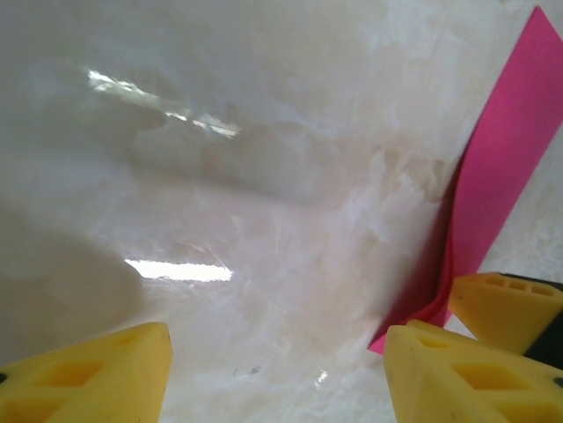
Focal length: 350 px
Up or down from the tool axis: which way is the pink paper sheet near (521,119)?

Up.

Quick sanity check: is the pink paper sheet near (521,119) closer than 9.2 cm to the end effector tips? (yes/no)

No.

